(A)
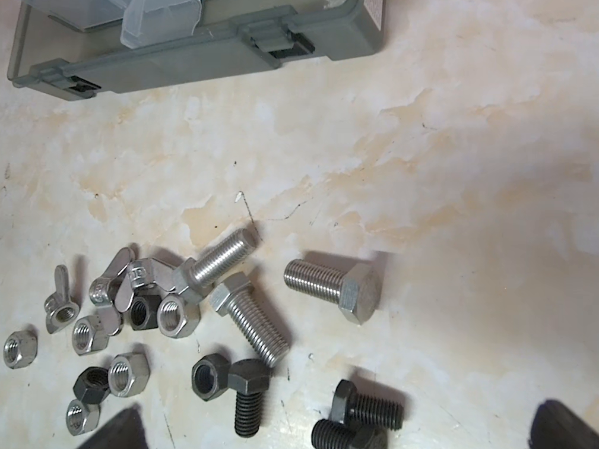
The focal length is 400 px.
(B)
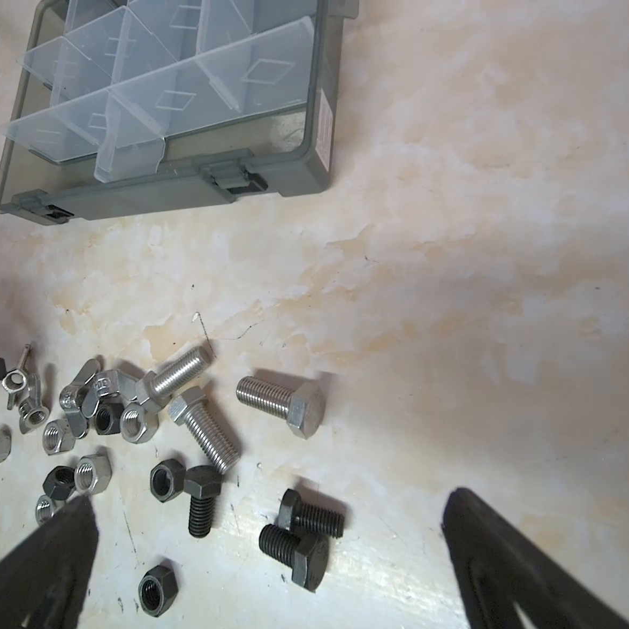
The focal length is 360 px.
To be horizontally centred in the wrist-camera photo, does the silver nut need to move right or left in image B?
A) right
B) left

A

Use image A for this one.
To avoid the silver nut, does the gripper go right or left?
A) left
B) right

B

